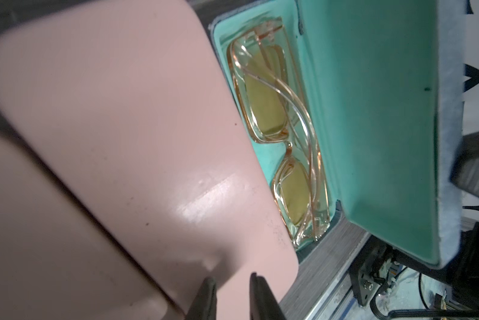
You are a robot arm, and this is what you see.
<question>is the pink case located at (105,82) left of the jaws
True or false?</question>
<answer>true</answer>
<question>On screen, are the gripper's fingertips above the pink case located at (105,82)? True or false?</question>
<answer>false</answer>
